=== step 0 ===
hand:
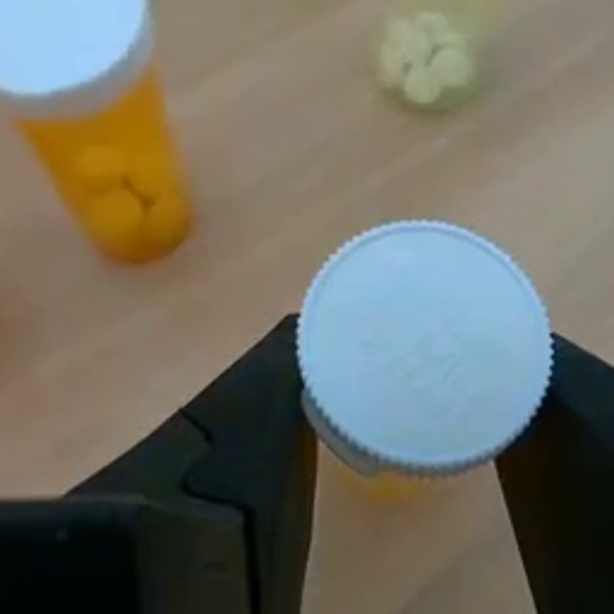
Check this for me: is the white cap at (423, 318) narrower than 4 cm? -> Yes
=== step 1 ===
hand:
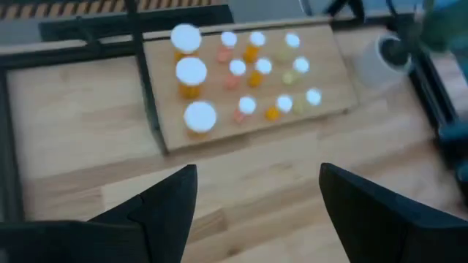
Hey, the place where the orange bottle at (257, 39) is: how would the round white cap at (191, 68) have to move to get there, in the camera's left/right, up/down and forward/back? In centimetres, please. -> 10.2 cm right, 5.9 cm up, 4.2 cm forward
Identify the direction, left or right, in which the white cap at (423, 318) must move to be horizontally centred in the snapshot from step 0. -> Left
